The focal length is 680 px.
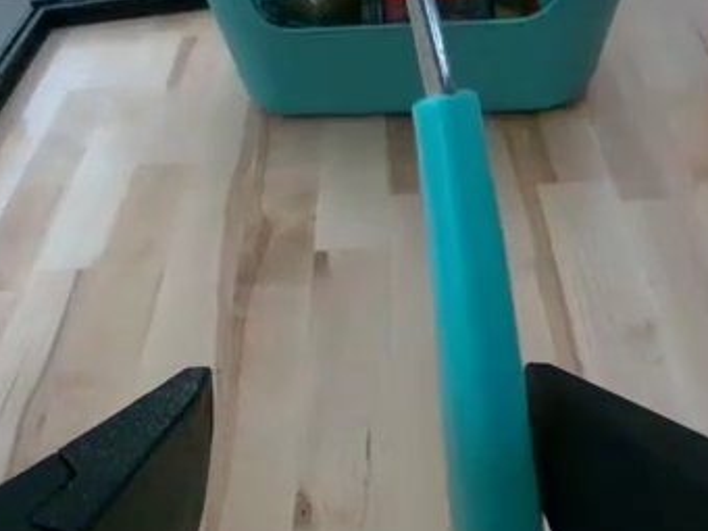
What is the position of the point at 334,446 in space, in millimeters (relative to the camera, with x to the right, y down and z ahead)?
(-9, 81, 299)

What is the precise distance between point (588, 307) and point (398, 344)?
96mm

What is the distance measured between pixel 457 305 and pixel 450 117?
0.025 m

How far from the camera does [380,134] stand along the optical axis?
17.98 inches

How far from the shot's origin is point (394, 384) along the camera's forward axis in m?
0.320

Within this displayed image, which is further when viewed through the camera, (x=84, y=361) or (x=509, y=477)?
(x=84, y=361)

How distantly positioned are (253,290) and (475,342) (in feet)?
0.959

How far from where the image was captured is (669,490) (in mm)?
71

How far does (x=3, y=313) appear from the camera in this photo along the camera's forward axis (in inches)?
14.91

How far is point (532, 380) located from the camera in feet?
0.338

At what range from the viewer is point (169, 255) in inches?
15.66

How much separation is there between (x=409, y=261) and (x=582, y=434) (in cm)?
28.7

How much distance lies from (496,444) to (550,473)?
0.015 meters

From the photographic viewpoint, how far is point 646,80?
1.535ft

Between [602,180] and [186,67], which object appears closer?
[602,180]

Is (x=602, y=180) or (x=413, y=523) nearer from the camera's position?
(x=413, y=523)

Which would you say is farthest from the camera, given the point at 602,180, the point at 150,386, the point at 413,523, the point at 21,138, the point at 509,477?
the point at 21,138

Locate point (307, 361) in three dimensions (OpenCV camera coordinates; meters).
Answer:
(-0.024, 0.048, 0.334)

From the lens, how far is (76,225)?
426 millimetres

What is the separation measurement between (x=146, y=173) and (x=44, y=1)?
308 millimetres

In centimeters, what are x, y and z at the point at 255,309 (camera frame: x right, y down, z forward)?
(-5.4, 2.4, 36.2)

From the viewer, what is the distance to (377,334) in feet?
1.119

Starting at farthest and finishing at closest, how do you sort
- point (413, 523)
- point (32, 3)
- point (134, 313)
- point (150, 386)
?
point (32, 3), point (134, 313), point (150, 386), point (413, 523)
